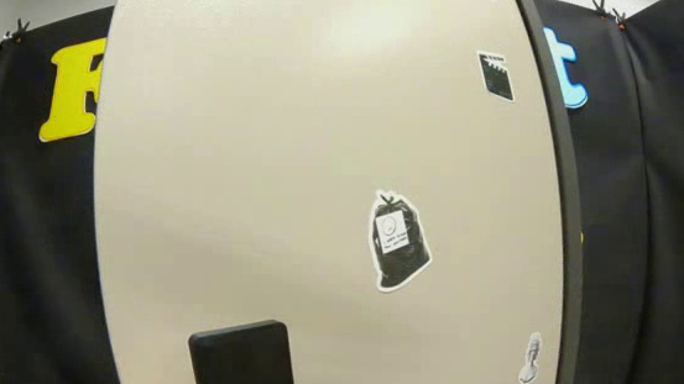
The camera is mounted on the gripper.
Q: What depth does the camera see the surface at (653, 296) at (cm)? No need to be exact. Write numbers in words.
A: seventy-five centimetres
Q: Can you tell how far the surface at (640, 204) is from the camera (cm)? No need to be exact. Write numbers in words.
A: eighty centimetres
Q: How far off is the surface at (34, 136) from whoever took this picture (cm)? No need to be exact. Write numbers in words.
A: seventy-three centimetres
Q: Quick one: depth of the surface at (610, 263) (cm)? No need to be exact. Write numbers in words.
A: seventy-nine centimetres
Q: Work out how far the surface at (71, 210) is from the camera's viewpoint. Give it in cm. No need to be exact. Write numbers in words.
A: seventy-one centimetres
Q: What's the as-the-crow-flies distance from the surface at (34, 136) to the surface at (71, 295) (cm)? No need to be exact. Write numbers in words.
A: forty-three centimetres
